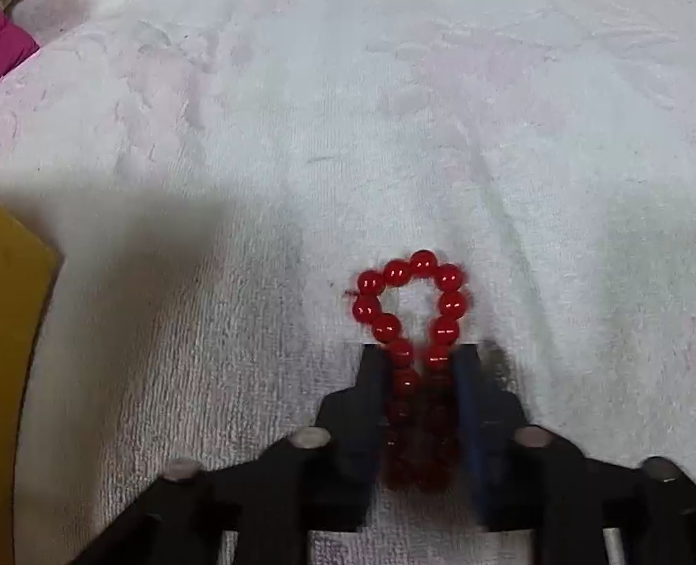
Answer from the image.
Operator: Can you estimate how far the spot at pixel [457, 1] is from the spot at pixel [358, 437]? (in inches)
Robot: approx. 10.8 inches
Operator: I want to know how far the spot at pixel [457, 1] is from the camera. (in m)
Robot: approx. 0.233 metres
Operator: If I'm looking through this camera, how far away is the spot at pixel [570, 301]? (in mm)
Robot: approx. 129 millimetres
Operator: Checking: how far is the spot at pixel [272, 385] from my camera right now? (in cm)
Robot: approx. 12.7 centimetres
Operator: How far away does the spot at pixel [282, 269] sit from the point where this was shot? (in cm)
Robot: approx. 14.7 centimetres
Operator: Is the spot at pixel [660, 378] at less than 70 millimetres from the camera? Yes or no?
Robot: no
